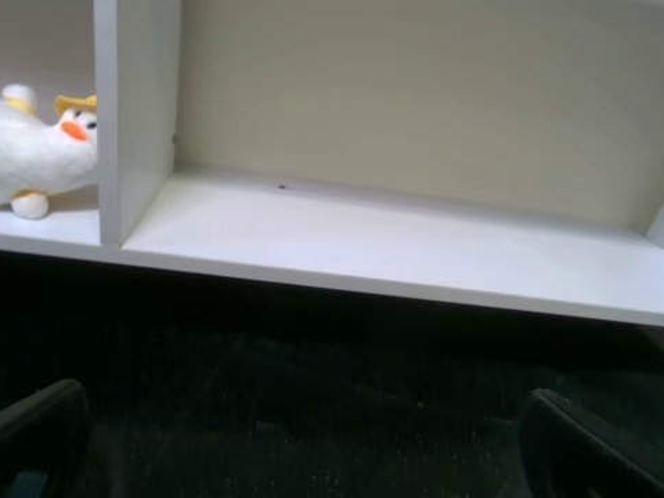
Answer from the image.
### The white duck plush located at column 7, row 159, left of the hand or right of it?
Left.

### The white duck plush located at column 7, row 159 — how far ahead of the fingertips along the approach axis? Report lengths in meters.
0.210m.

